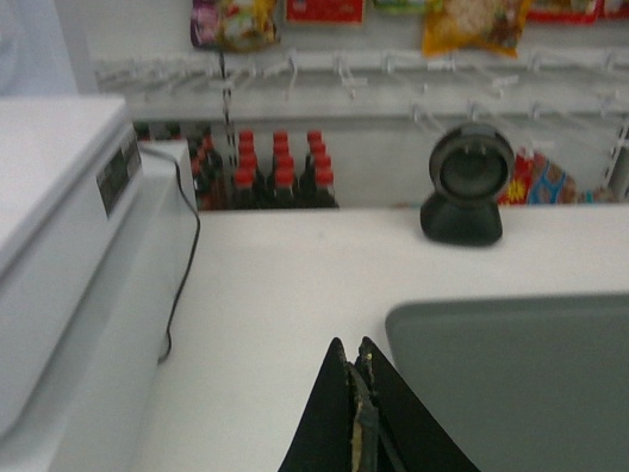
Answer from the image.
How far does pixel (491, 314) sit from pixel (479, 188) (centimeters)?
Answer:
approximately 15.5 centimetres
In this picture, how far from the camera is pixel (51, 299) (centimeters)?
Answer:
approximately 24.0 centimetres
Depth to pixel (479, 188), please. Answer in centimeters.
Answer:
approximately 54.1 centimetres
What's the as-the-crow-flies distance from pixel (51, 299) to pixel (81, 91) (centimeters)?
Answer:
approximately 31.8 centimetres
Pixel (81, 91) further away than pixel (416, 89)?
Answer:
no
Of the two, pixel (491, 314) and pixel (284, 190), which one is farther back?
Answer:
pixel (284, 190)
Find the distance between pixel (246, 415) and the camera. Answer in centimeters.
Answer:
approximately 35.9 centimetres
